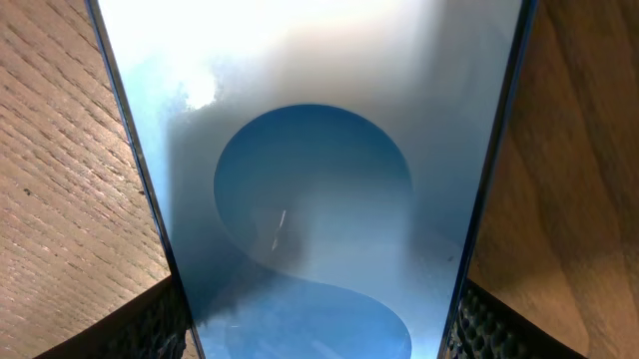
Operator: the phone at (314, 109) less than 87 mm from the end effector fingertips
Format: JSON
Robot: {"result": true}
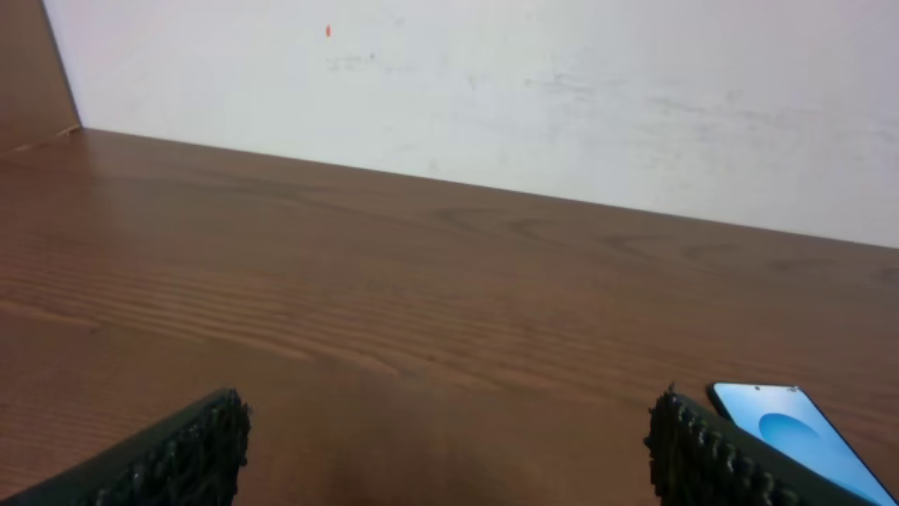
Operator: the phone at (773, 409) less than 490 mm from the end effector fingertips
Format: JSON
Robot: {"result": true}
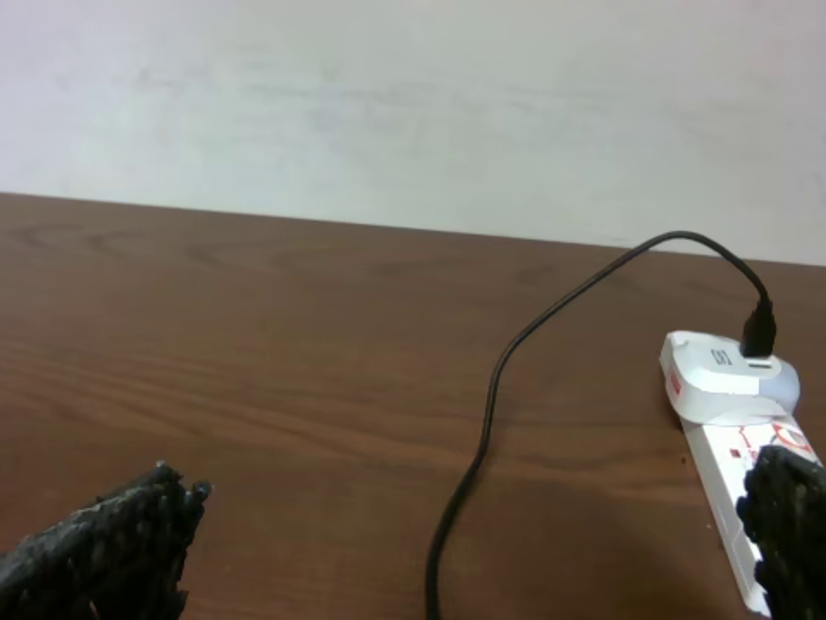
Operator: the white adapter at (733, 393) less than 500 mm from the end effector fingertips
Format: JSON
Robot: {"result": true}
